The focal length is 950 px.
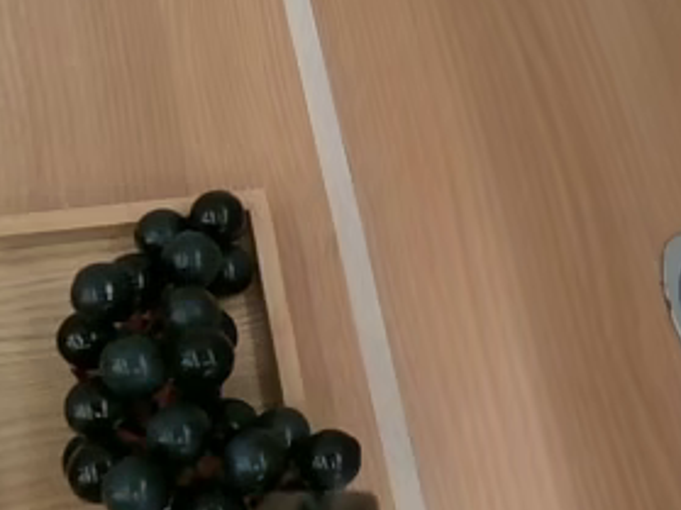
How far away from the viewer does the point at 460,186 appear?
1.385 feet

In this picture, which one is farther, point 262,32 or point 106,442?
point 262,32

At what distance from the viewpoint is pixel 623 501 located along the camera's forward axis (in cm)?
38.5

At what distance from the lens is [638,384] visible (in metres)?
0.40

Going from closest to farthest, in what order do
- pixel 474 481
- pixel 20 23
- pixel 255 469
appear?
1. pixel 255 469
2. pixel 474 481
3. pixel 20 23

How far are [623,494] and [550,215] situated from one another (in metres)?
0.13

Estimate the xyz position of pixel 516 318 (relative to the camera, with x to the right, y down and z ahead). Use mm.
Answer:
(77, 28, 405)

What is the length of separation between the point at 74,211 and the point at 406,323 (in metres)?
0.14

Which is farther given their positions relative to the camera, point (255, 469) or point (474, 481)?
point (474, 481)

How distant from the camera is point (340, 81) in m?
0.43

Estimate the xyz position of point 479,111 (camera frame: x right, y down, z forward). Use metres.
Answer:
(0.065, -0.067, 0.437)

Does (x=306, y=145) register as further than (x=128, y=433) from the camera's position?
Yes

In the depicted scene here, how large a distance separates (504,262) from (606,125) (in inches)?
3.62

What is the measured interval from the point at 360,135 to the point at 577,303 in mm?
122

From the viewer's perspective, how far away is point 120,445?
0.32 meters

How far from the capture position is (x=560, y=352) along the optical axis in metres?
0.40

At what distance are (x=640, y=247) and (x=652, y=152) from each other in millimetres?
51

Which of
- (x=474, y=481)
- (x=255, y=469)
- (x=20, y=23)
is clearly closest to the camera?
(x=255, y=469)

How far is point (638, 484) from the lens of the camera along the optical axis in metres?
0.39

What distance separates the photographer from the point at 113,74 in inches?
16.28

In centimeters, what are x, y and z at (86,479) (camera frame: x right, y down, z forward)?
(-8.0, 7.2, 30.8)

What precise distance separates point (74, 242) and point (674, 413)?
0.856 feet

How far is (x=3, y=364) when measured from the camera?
1.175 feet
